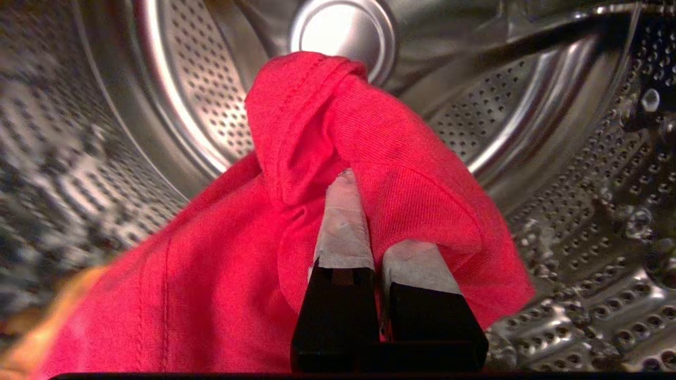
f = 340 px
Input: Distance of the surface at (136, 46) from camera < 17 centimetres?
Output: No.
Input: quick q: the surface at (77, 221) under 50 centimetres from the cam?
Output: Yes.
Input: Which is at less depth: the surface at (177, 100) or the surface at (33, 108)? Answer in a sentence.
Output: The surface at (33, 108) is closest.
Input: Compared with the surface at (256, 64), is the surface at (86, 236) farther from the camera?
Output: No.
Input: Measure the straight-line distance from the surface at (256, 64) to the surface at (136, 46). Round it. Answer in a sentence.
Output: I'd say 14 centimetres.
Input: Need depth of the surface at (99, 208) from the camera. Round it. Tell me briefly.
Output: 36 centimetres.
Input: I'd like to know the distance between the surface at (86, 236) and the surface at (177, 100). Round it. Tell me briefly.
Output: About 20 centimetres.
